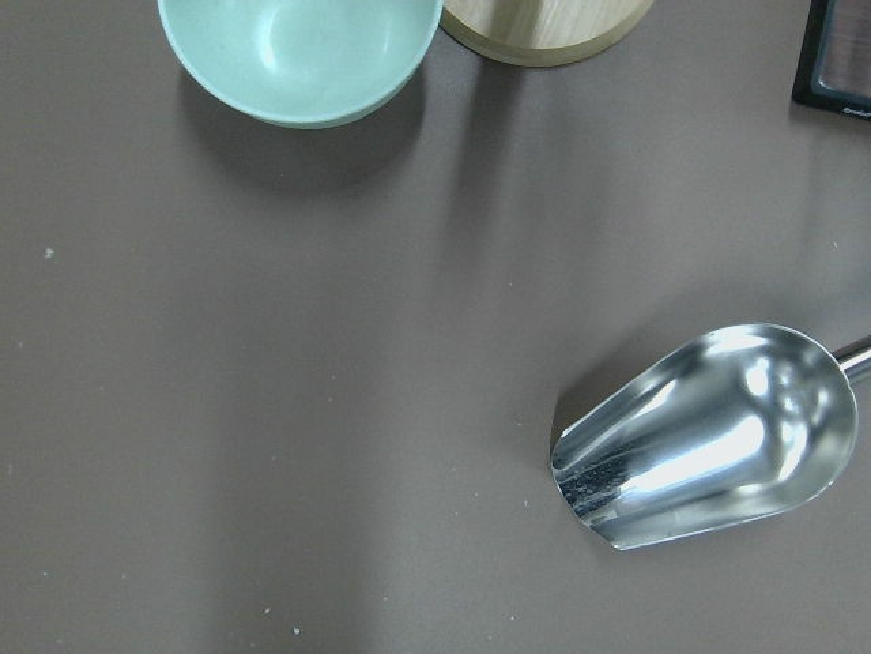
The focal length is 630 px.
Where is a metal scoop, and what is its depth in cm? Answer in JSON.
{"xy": [732, 432], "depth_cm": 32.5}
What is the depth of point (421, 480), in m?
0.345
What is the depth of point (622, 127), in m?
0.348
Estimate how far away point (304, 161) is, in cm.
34.7
